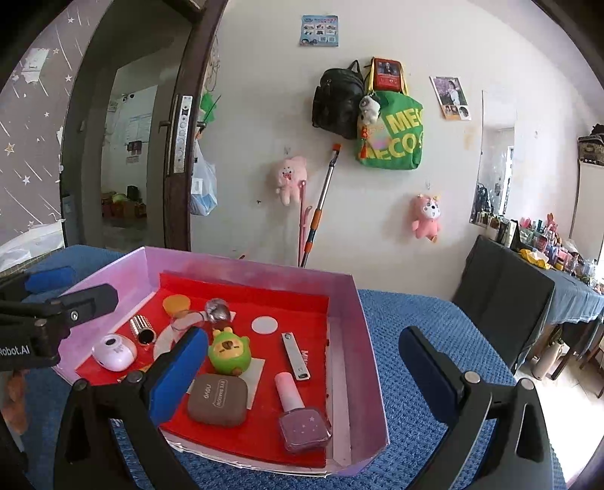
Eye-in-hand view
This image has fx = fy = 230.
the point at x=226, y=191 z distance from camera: 121 cm
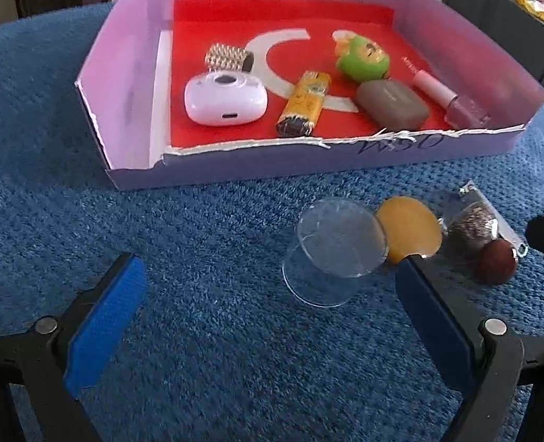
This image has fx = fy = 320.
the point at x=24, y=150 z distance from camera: 16 cm
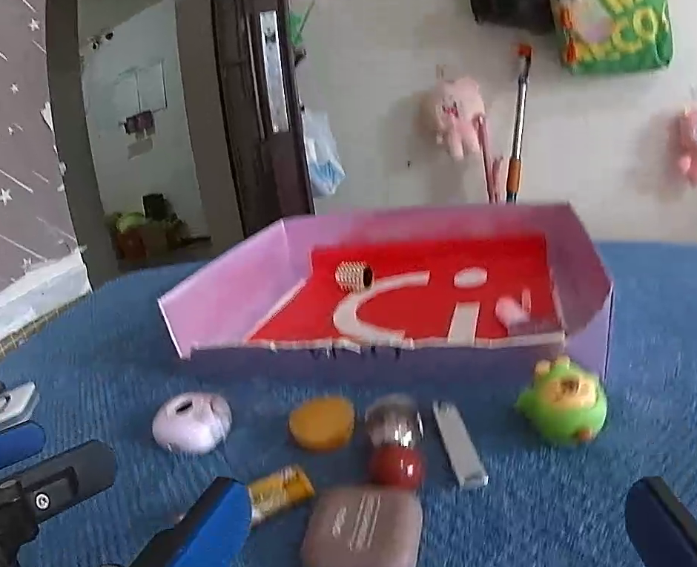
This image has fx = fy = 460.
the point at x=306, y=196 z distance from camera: 86 cm
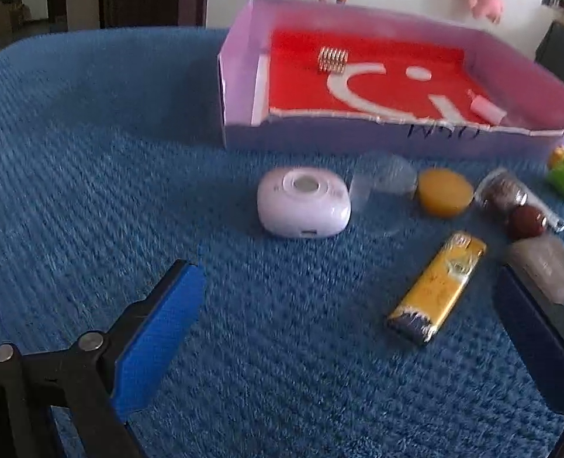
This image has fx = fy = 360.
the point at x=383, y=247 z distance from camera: 19 cm
